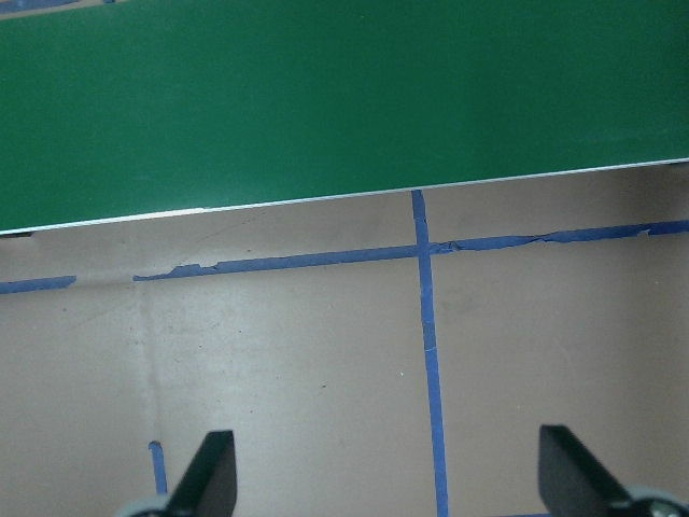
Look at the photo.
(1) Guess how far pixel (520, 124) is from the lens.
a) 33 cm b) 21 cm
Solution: a) 33 cm
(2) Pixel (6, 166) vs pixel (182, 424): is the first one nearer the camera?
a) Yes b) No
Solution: a) Yes
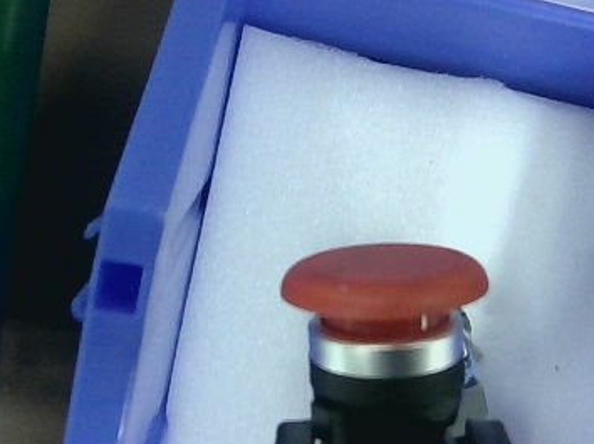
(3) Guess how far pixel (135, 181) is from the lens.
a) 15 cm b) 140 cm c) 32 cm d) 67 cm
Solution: a) 15 cm
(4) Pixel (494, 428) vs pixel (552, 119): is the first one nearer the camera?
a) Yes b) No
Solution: a) Yes
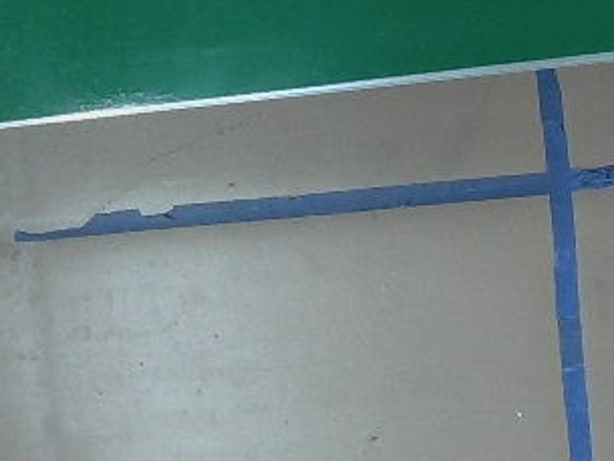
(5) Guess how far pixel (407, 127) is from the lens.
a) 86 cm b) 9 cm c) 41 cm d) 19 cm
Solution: c) 41 cm
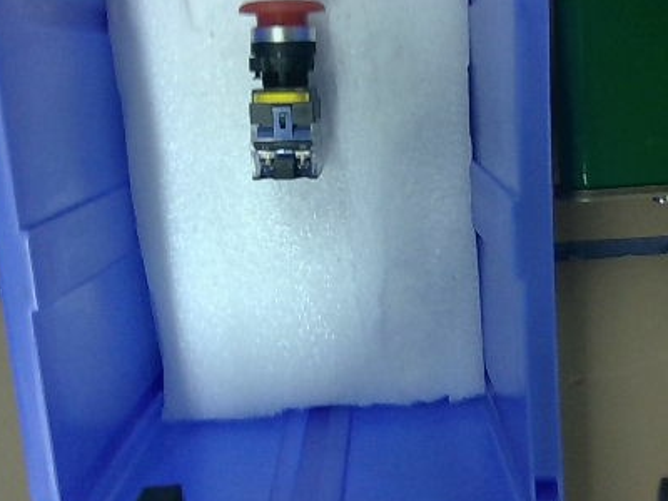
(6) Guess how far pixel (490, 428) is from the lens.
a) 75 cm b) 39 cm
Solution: b) 39 cm
